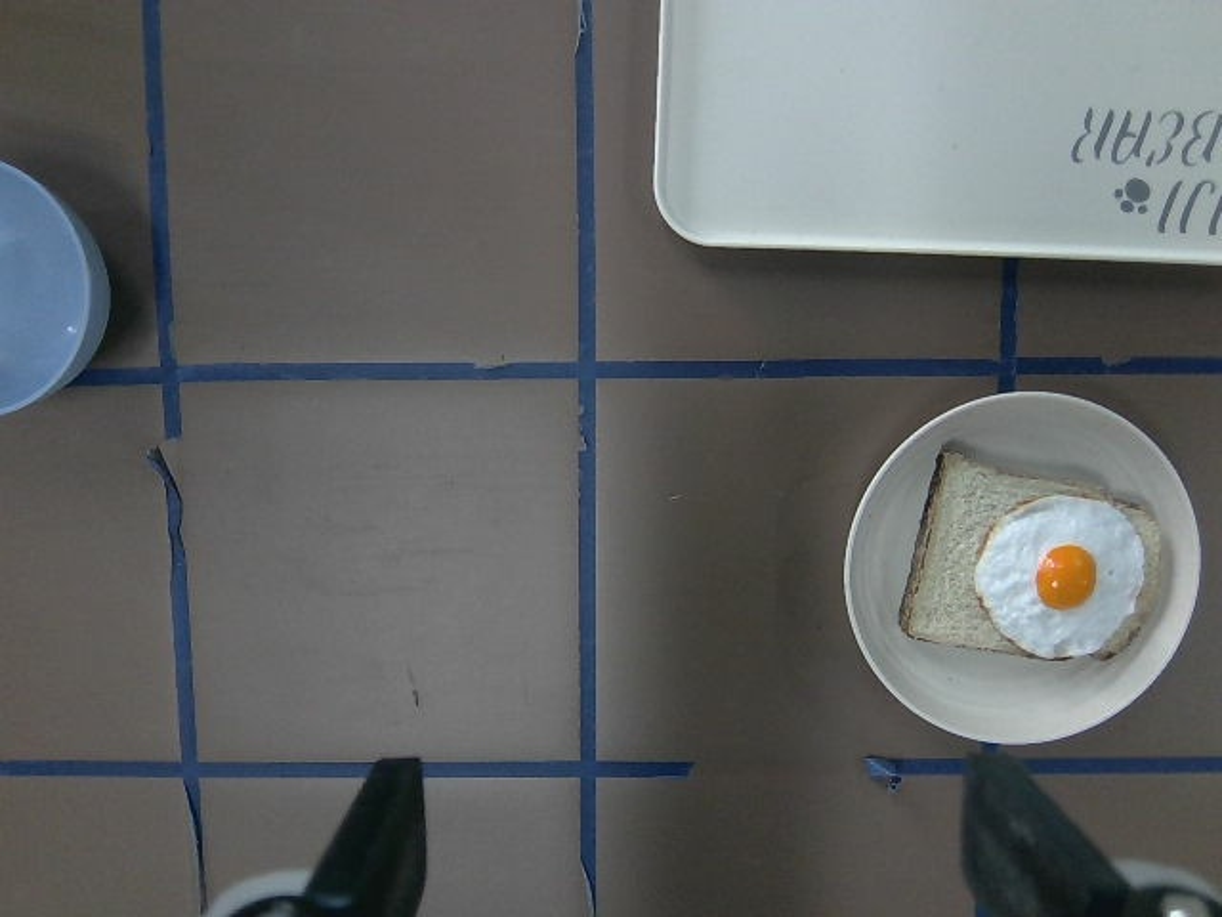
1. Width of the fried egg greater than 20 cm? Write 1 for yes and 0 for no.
0
